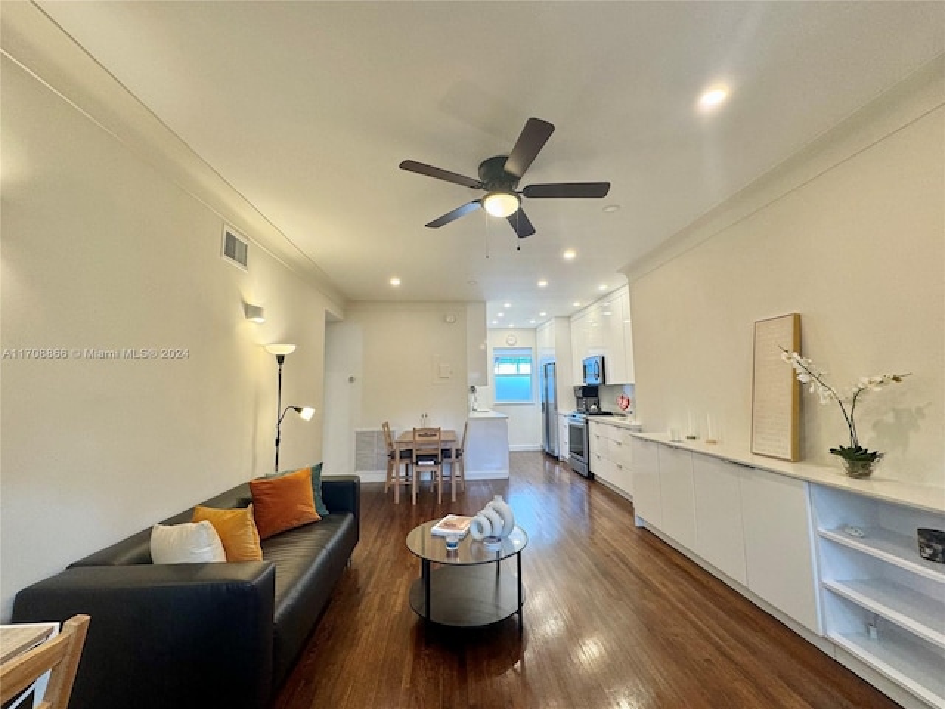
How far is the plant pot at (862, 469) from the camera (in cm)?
197.7
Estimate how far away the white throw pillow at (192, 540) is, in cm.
180.4
